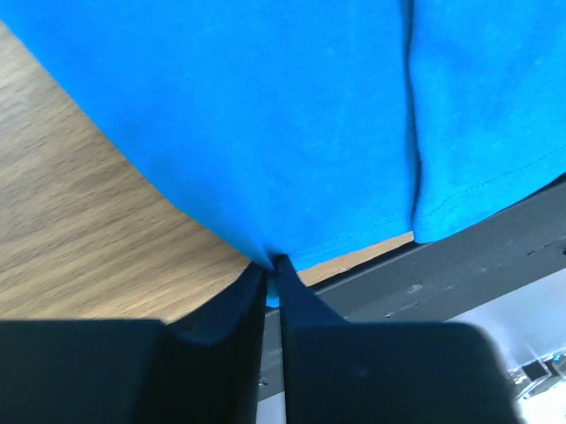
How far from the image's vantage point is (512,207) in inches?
7.10

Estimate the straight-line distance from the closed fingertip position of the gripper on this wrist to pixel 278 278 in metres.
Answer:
0.040

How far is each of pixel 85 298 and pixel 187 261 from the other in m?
0.042

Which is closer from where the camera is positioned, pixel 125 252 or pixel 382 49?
pixel 382 49

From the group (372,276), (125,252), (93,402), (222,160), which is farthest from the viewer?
(372,276)

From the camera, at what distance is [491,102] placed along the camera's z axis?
11.3 cm

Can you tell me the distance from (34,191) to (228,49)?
0.066m

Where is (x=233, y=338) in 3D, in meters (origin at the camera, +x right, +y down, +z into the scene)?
(-0.009, 0.021, 0.058)

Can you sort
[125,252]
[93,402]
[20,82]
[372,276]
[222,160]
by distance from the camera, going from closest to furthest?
[93,402], [20,82], [222,160], [125,252], [372,276]

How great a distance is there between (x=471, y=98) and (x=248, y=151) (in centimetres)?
7.3

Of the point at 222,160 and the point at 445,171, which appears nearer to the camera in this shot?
the point at 222,160

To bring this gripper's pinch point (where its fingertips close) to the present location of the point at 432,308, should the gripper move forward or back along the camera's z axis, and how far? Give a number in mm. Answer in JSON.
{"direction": "forward", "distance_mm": 102}

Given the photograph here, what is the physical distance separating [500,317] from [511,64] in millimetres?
288

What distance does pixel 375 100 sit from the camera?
0.332 feet

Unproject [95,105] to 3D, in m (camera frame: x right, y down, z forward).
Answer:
(-0.044, -0.026, 0.081)

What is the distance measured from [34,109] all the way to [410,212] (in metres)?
0.131

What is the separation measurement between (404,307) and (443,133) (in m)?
0.155

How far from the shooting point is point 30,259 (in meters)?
0.111

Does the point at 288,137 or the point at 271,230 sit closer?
the point at 288,137

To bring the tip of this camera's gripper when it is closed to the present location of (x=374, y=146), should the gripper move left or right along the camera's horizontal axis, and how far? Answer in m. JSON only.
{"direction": "right", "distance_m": 0.036}

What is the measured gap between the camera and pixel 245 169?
0.347ft

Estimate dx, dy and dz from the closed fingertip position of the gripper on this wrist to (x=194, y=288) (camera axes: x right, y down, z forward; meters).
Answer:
(-0.033, 0.012, 0.000)

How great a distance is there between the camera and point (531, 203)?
18.4 centimetres

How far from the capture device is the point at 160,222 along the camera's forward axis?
4.58 inches

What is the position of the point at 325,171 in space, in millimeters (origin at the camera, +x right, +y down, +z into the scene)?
(14, -15, 116)

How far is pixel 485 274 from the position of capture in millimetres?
234

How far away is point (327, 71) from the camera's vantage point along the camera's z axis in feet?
0.300
